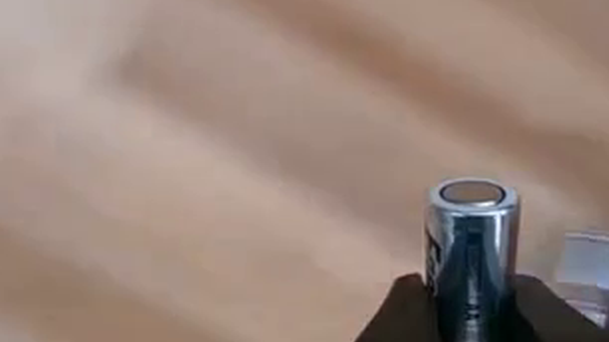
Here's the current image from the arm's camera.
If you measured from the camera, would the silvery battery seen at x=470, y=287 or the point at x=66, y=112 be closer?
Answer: The closer one is the silvery battery seen at x=470, y=287.
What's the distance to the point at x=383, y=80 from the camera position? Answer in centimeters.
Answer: Roughly 21.8 centimeters from the viewpoint.
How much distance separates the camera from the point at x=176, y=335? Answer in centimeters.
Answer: About 23.6 centimeters.
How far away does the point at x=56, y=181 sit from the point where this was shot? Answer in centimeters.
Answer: I'd say 23.5 centimeters.
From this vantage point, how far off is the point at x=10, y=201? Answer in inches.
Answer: Looks like 9.3 inches.
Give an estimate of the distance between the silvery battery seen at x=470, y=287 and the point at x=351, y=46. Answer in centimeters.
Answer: I'd say 14.2 centimeters.
